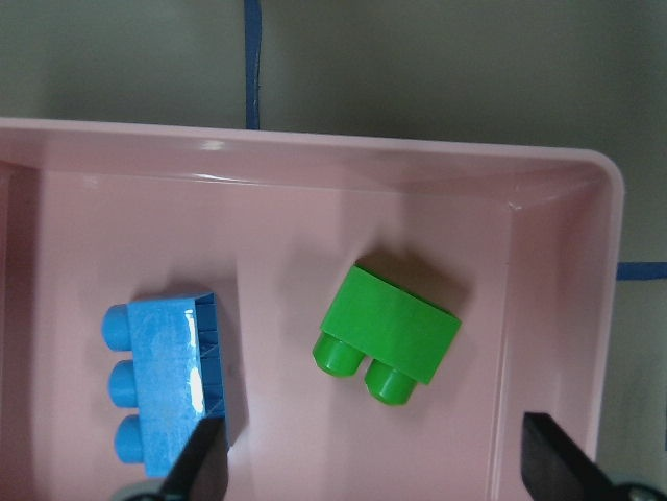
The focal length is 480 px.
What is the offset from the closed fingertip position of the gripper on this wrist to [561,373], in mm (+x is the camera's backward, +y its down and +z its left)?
(-43, -6, -83)

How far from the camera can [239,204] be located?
281 mm

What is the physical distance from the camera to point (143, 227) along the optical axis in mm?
286

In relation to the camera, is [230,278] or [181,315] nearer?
[181,315]

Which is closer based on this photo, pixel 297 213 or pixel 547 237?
pixel 547 237

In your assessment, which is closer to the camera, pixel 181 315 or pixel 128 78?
pixel 181 315

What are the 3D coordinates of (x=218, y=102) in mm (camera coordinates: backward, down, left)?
(-283, -86, 68)

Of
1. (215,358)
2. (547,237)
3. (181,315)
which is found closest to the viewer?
(547,237)

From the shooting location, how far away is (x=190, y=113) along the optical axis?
28.4cm

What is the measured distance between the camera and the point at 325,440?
0.28m

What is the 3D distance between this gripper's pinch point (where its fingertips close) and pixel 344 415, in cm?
12.8

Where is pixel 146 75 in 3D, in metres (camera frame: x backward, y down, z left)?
(-0.285, -0.103, 0.111)

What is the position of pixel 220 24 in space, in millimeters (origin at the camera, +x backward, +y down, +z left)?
(-281, -131, 67)

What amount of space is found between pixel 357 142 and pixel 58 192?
20.8 centimetres

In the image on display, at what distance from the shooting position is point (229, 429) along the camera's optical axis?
0.29m

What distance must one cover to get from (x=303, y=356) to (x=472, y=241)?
0.383ft

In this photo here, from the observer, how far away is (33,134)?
0.20m

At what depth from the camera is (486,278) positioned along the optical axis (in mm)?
272

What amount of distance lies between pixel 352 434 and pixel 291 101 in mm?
196

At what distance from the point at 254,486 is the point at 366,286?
0.476ft

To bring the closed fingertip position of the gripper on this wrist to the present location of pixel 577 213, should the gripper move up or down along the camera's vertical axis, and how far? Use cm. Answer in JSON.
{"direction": "up", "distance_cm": 7.3}

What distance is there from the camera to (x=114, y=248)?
0.29 m

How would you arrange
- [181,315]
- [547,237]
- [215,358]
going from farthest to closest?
1. [215,358]
2. [181,315]
3. [547,237]

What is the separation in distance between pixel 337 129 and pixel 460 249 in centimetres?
9.8

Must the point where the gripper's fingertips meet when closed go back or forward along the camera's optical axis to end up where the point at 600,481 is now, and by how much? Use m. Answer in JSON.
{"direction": "back", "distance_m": 0.050}

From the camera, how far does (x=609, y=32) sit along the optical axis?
0.869ft

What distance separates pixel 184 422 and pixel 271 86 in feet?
0.62
